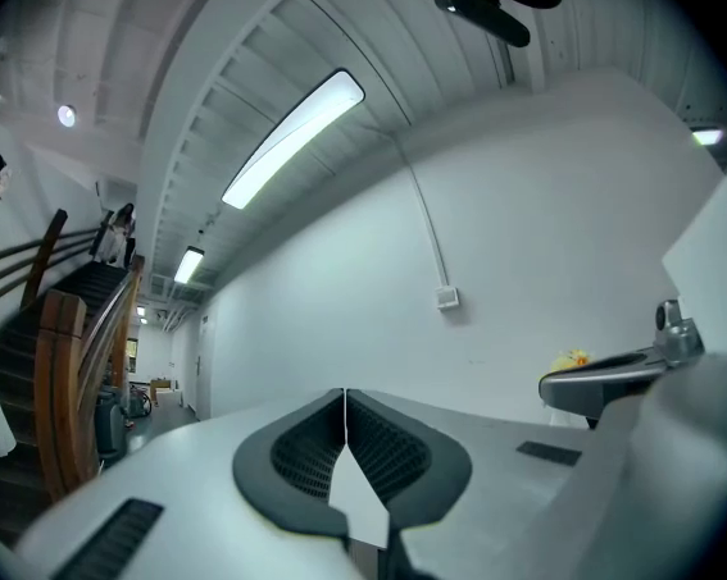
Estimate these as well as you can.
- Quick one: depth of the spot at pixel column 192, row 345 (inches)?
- It's 97.8 inches away.
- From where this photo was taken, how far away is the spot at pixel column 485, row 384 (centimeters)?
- The spot at pixel column 485, row 384 sits about 59.1 centimeters away.
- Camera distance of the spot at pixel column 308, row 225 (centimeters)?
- The spot at pixel column 308, row 225 sits about 139.8 centimeters away.
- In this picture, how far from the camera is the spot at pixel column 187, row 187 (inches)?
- 47.0 inches.
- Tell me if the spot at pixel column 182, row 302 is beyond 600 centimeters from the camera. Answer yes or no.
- No
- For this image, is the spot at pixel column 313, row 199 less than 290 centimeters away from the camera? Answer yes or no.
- Yes
